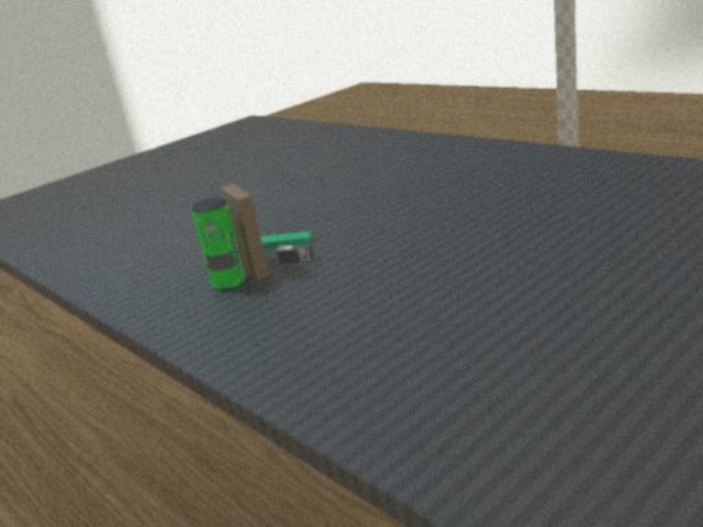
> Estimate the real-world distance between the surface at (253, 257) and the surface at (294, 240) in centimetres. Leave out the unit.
12.7
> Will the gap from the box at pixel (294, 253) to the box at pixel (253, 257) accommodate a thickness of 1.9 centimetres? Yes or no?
yes
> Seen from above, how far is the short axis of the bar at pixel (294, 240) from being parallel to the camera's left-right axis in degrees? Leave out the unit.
80
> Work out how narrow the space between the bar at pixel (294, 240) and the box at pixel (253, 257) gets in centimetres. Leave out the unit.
3.8
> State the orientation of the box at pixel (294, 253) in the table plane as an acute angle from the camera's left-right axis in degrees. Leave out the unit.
12
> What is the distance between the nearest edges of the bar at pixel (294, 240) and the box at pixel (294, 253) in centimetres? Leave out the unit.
4.8
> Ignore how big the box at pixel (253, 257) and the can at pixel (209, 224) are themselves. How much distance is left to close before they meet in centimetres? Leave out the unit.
1.1
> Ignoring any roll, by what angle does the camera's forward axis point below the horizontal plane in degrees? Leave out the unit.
25
